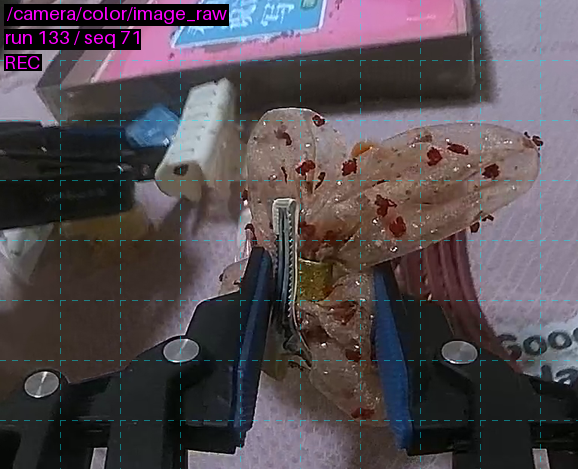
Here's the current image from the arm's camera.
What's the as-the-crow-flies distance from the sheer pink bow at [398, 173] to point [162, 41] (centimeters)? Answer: About 29 cm, straight-line.
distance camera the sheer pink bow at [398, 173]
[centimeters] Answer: Around 13 cm.
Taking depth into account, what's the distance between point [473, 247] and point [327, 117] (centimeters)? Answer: They're about 11 cm apart.
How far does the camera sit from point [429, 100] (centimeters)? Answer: 23 cm from the camera.
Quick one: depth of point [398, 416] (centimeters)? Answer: Roughly 7 cm.
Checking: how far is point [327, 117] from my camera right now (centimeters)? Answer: The depth is 25 cm.
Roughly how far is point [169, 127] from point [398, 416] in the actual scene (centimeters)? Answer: I get 22 cm.
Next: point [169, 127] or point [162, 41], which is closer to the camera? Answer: Point [169, 127] is closest.
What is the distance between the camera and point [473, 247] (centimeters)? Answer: Estimated at 19 cm.
